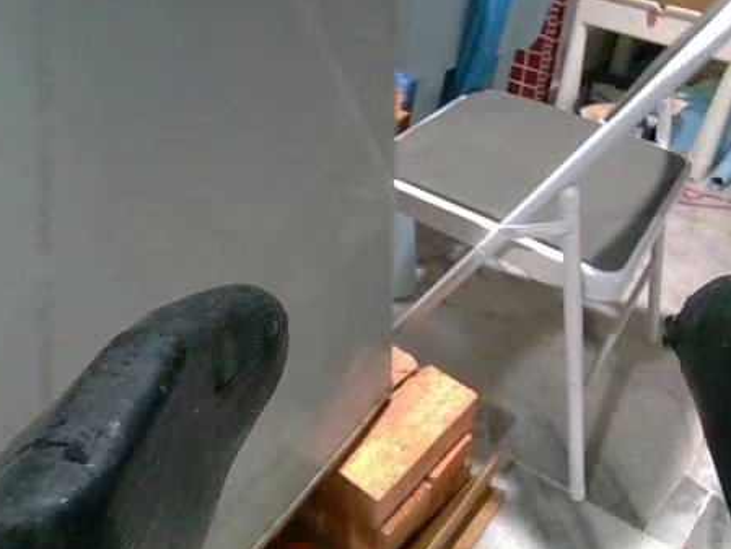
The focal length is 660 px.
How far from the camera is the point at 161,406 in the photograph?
2.69 inches

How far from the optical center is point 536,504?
0.887 m

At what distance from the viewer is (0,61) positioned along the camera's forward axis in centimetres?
28.4

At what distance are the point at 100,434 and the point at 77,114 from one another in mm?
295

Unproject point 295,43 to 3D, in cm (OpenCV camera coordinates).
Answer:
(-4.5, -15.1, 43.6)

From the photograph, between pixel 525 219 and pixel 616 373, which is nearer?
pixel 525 219

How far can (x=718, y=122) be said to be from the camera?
1.465 m

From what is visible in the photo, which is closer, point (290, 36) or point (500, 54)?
point (290, 36)

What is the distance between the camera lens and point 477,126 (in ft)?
3.044

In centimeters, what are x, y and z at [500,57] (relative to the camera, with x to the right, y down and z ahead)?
(21.8, -34.8, 104.5)

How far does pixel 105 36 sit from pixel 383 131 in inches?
10.97

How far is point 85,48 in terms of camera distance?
1.029 ft

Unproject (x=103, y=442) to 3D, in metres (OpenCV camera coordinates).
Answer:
(-0.024, 0.015, 0.063)

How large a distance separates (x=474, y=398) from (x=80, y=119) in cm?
60.2

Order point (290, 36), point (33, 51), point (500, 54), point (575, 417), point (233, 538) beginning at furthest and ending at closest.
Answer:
point (500, 54) → point (575, 417) → point (233, 538) → point (290, 36) → point (33, 51)

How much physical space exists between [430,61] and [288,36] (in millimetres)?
545

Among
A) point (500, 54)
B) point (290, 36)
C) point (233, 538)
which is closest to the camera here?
point (290, 36)

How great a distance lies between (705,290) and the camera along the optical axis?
0.096m

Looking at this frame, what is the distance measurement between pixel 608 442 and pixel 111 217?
0.825 metres

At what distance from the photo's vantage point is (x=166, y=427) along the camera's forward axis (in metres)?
0.069

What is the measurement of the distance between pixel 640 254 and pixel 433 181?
26.4 cm

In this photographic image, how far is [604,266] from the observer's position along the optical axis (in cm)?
72.3

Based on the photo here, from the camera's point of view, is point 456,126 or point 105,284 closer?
point 105,284
